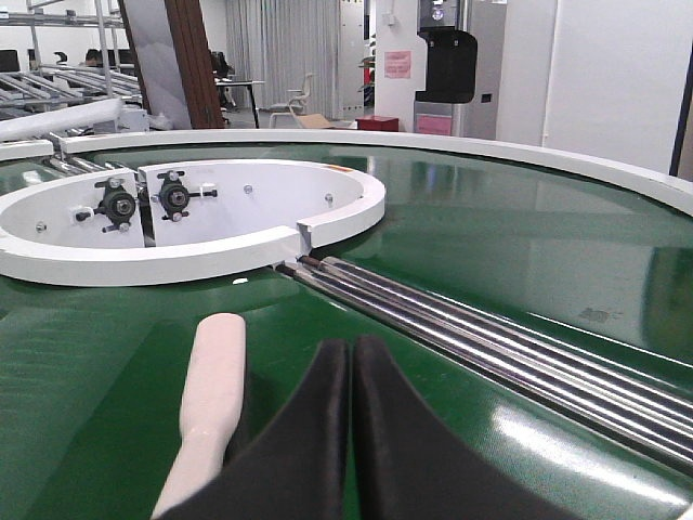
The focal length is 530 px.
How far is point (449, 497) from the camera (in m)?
0.066
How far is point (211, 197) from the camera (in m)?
1.137
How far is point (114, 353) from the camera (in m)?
0.480
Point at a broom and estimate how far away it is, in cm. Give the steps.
Position in the image: (213, 389)
Edges: (178, 412), (237, 426)
Apparent size = sqrt((237 - 178)^2 + (426 - 412)^2) = 61 px
Actual size: about 3.7 cm
Distance = focal length * actual size / apparent size = 530 * 3.7 / 61 = 32.1 cm
